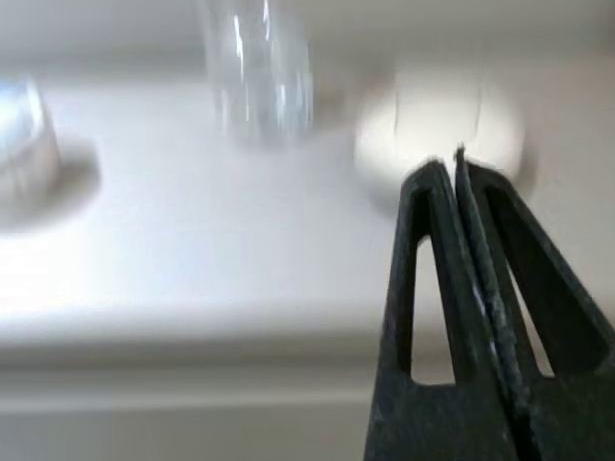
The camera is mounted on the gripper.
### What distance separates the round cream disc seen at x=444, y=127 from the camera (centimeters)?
approximately 39.5 cm

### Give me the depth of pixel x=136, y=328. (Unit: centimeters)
approximately 35.1 cm

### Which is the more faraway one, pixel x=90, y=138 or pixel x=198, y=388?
pixel x=90, y=138

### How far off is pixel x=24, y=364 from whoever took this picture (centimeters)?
approximately 37.3 cm

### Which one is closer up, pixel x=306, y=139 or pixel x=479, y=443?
pixel x=479, y=443

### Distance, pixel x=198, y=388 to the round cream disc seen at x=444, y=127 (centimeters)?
approximately 21.2 cm

